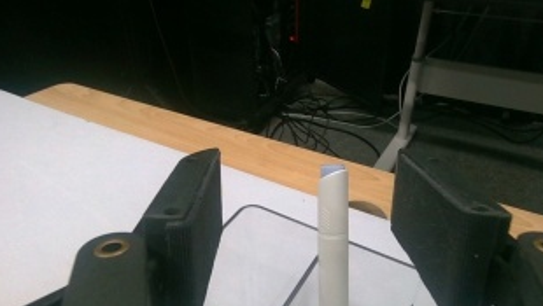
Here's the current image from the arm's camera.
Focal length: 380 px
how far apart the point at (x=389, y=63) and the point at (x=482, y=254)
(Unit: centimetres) About 194 cm, straight-line.
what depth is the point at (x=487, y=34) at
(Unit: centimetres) It's roughly 164 cm from the lens.
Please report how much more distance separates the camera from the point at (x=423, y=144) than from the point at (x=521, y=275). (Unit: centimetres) Approximately 174 cm.
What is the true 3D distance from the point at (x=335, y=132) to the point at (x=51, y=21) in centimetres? 129 cm or so.
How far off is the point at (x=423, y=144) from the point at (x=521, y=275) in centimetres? Roughly 187 cm.
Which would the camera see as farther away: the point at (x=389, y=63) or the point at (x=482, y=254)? Farther: the point at (x=389, y=63)
